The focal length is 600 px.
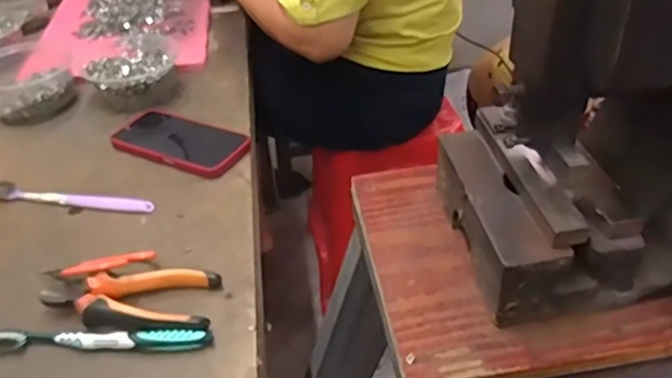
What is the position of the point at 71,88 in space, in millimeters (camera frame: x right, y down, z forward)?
(-366, -139, 844)

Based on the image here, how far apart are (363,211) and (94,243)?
0.284 metres

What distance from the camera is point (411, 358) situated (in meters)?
0.527

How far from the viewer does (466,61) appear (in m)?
2.031

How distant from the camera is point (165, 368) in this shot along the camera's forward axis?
1.627 feet

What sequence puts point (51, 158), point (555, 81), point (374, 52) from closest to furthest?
point (555, 81)
point (51, 158)
point (374, 52)

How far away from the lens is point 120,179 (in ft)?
2.265

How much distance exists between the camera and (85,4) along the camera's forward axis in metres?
1.082

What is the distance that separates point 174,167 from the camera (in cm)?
69.7

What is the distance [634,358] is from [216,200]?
1.426 ft

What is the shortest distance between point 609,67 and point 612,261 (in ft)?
0.585

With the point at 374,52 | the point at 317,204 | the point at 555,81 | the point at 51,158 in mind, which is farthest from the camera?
the point at 317,204

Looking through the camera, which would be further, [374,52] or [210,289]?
[374,52]

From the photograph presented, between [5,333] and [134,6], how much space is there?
0.678 metres

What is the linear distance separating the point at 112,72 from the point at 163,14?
0.891 ft

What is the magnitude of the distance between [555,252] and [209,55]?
624 mm

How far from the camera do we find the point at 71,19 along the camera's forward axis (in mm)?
1022

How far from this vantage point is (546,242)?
514 mm

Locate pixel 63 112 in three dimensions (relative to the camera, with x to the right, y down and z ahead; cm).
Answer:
(-36.7, -10.3, 82.5)

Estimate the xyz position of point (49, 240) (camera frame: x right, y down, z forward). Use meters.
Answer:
(-0.290, 0.052, 0.625)

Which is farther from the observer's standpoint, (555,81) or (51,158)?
(51,158)

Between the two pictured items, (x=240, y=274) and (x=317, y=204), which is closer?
(x=240, y=274)

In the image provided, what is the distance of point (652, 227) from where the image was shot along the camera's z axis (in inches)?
22.36
